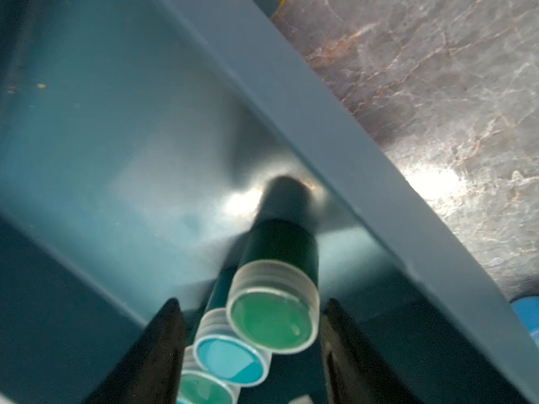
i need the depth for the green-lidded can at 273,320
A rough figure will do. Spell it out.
ten centimetres

